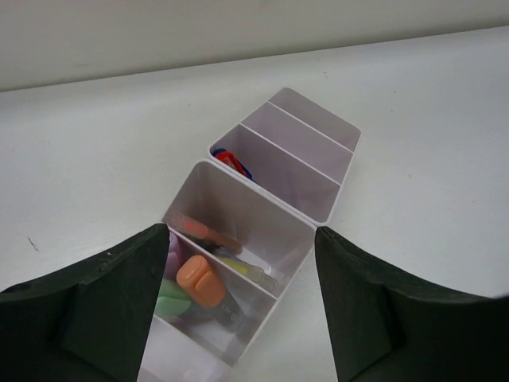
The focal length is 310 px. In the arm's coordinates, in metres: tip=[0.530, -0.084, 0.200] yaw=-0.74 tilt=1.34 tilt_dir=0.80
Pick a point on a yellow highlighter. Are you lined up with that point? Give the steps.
Yellow highlighter: at (255, 274)
Where the gripper would land if it went straight down: (230, 261)
Offset right in the picture: about 0.018 m
Offset up in the picture: about -0.006 m
Picture right, in the arm's axes = (cos(yaw), sin(yaw)) = (cos(-0.74), sin(-0.74)) = (0.738, -0.674)
Picture up, in the arm's axes = (-sin(yaw), cos(yaw)) = (0.674, 0.738)
Move = offset right * picture right + offset up * picture up = 0.018 * (0.738, -0.674) + (-0.006) * (0.674, 0.738) = (0.009, -0.017) m
New position = tip + move = (0.530, -0.084) + (0.009, -0.017) = (0.539, -0.101) m
Distance to move = sqrt(0.009^2 + (-0.017)^2) = 0.019 m
Lined up (within 0.02 m)? 0.019 < 0.02, so yes
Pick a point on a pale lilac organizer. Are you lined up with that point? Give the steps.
Pale lilac organizer: at (296, 147)
Where the gripper would land if it went straight down: (230, 261)
Offset right in the picture: about 0.059 m
Offset up in the picture: about 0.116 m
Picture right, in the arm's axes = (cos(yaw), sin(yaw)) = (cos(-0.74), sin(-0.74)) = (0.738, -0.674)
Picture up, in the arm's axes = (-sin(yaw), cos(yaw)) = (0.674, 0.738)
Move = offset right * picture right + offset up * picture up = 0.059 * (0.738, -0.674) + 0.116 * (0.674, 0.738) = (0.122, 0.046) m
New position = tip + move = (0.530, -0.084) + (0.122, 0.046) = (0.652, -0.038) m
Distance to move = sqrt(0.122^2 + 0.046^2) = 0.130 m
Lined up (within 0.02 m)? 0.130 >= 0.02, so no
